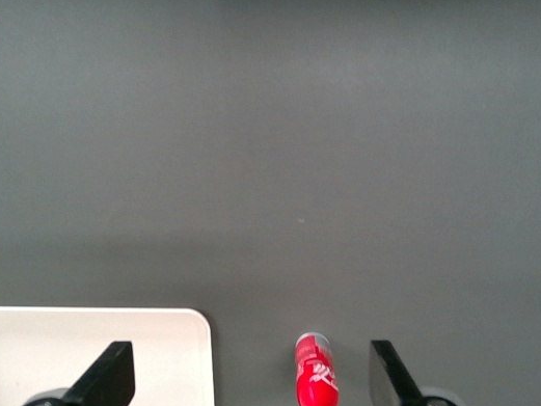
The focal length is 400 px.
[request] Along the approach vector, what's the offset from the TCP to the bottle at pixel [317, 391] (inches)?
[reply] Estimated 11.6 in.
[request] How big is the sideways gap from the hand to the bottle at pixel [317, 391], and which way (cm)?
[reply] Approximately 6.1 cm right.
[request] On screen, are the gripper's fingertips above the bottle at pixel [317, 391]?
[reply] Yes.
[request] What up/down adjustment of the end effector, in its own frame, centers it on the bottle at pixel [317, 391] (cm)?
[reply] It's 20.1 cm down.
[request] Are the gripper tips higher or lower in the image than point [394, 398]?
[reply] In the image, the gripper tips appear higher than point [394, 398].
